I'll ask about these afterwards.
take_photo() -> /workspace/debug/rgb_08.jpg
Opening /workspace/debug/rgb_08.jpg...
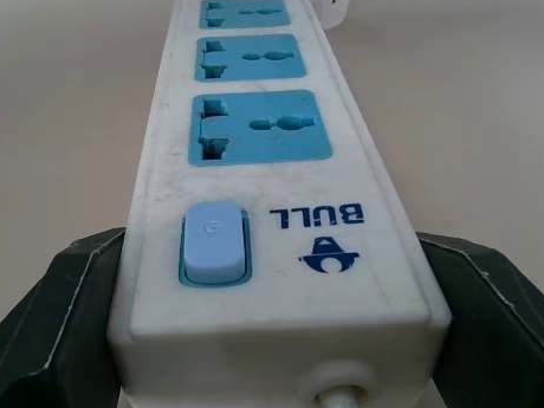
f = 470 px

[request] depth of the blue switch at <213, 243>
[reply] about 77 mm
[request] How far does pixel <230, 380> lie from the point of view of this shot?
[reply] about 77 mm
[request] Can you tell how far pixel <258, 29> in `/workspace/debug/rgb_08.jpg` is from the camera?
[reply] about 158 mm
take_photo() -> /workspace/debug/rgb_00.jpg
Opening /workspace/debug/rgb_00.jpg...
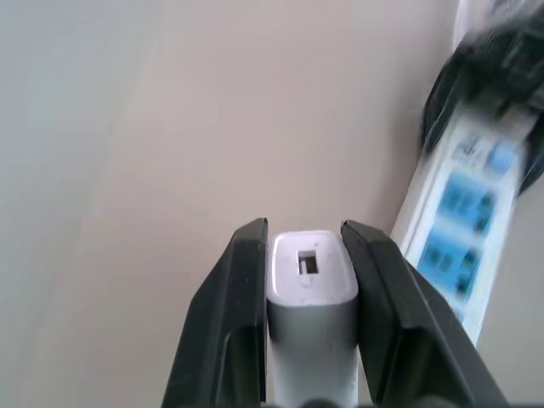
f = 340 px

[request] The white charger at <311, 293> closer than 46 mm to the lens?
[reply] no
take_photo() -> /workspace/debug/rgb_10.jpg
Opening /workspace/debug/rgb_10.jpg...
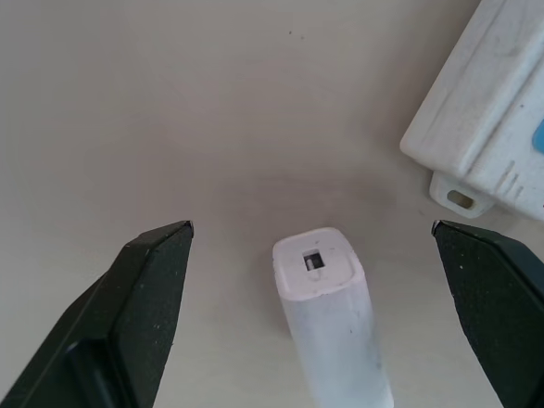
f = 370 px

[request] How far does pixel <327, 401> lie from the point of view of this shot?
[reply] about 111 mm
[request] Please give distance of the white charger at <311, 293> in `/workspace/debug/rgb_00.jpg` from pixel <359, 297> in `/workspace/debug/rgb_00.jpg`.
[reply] about 11 mm
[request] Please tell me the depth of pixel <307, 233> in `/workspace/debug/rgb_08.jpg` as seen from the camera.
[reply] about 84 mm
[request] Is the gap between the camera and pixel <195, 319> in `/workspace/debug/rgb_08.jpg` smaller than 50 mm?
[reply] no
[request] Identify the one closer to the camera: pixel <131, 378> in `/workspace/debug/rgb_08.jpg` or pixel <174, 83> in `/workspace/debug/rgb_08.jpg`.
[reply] pixel <131, 378> in `/workspace/debug/rgb_08.jpg`
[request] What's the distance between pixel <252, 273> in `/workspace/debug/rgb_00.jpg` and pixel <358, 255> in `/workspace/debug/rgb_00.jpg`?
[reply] about 27 mm
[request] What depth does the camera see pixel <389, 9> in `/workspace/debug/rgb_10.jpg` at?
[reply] about 103 mm
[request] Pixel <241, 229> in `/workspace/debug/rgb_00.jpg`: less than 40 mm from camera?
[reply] no
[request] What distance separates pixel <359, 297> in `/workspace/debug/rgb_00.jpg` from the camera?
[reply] about 76 mm
